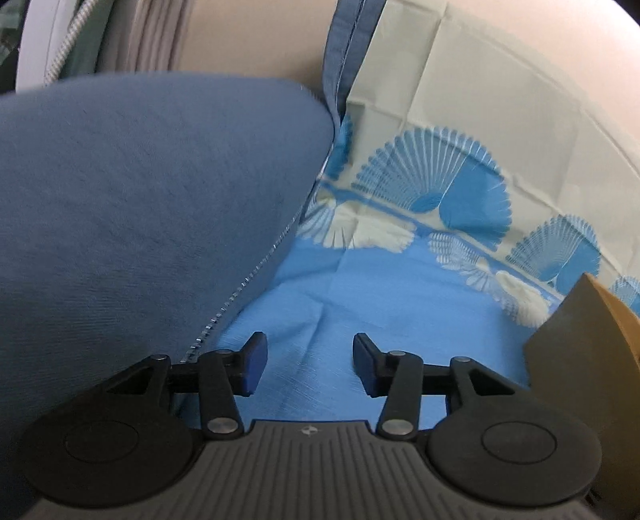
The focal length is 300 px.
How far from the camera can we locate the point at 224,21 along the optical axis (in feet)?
1.71

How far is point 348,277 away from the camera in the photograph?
313 millimetres

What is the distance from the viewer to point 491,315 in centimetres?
33.8

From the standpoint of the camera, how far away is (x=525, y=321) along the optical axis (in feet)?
1.15

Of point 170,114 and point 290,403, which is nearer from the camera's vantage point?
point 170,114

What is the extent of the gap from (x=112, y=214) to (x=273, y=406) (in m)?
0.15

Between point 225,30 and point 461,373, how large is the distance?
2.651 feet

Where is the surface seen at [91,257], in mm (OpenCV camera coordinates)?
(-65, -3, 71)

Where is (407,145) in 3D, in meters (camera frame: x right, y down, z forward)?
(0.144, -0.183, 0.403)

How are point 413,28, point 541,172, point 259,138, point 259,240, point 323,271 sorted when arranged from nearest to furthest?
1. point 259,138
2. point 259,240
3. point 323,271
4. point 413,28
5. point 541,172

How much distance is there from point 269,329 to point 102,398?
18.0 cm

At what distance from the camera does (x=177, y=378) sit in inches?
3.41

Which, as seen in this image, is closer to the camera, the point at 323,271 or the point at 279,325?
the point at 279,325

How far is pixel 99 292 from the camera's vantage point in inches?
2.90

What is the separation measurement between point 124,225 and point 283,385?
0.503 feet

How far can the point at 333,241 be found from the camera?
0.38m

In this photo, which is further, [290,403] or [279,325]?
[279,325]

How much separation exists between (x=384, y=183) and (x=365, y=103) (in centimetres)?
12.7

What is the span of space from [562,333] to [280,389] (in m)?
0.32

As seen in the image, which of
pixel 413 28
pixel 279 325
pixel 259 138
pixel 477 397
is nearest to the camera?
pixel 477 397

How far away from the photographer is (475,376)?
0.267ft

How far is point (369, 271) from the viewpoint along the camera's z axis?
33.4cm

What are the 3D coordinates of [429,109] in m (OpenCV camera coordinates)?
(0.178, -0.239, 0.378)
